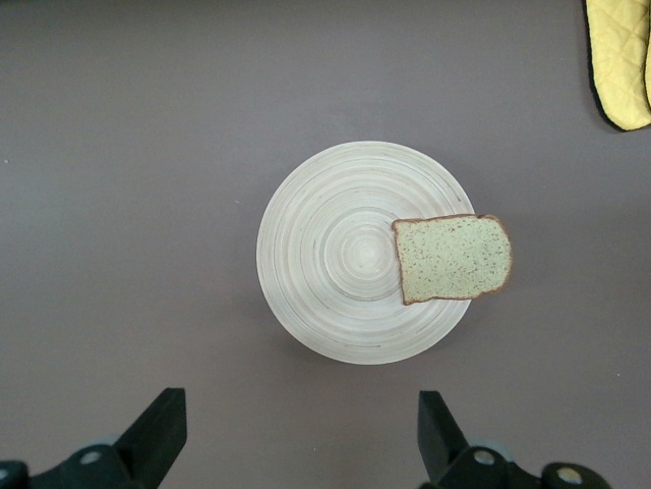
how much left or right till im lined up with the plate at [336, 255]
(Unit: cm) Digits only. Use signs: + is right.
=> 2.0
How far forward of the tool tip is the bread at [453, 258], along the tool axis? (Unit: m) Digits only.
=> 0.341
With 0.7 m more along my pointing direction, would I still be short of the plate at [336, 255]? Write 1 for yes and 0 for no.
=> 0
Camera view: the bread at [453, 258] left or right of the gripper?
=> right
